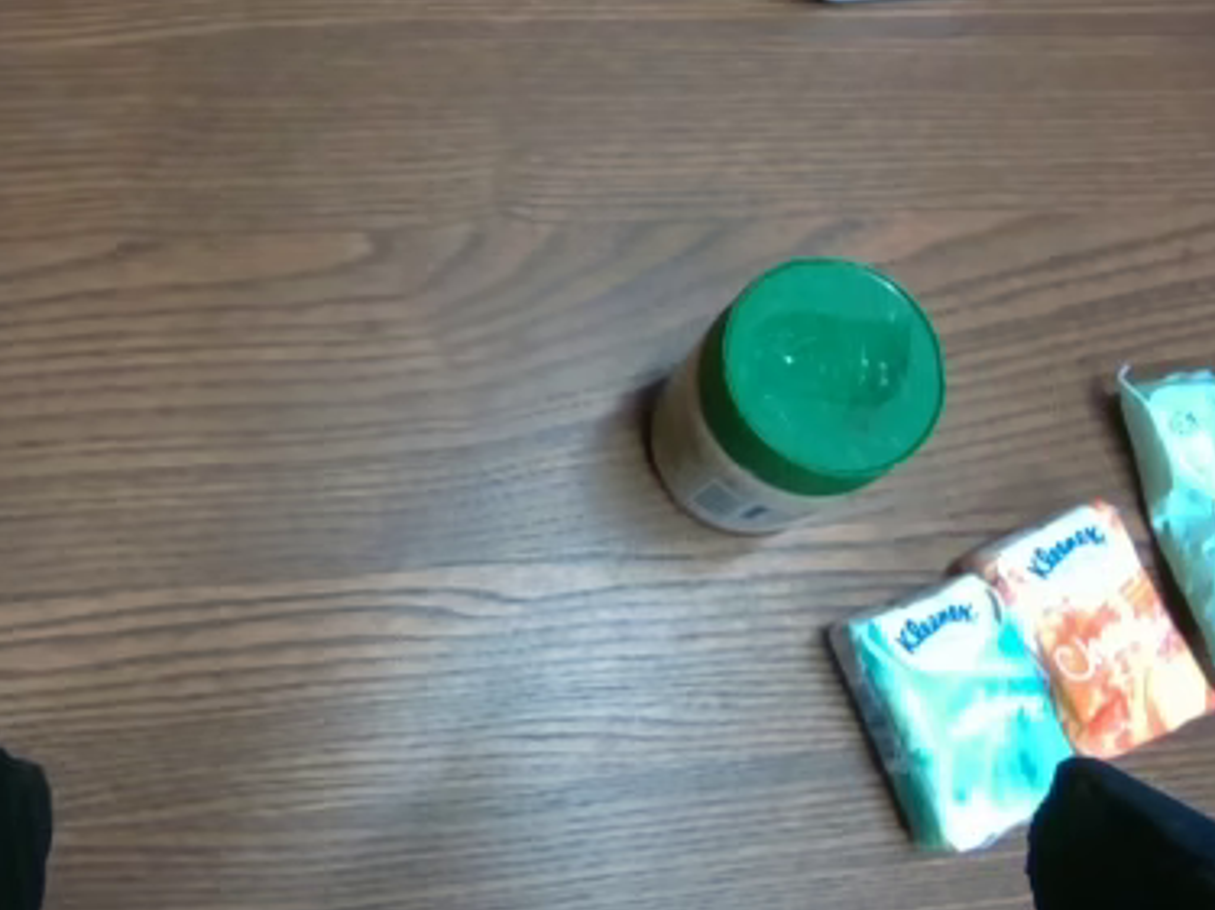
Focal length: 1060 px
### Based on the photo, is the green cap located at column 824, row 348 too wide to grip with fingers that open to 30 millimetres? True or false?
True

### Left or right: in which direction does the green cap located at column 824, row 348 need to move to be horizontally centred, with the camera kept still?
Left

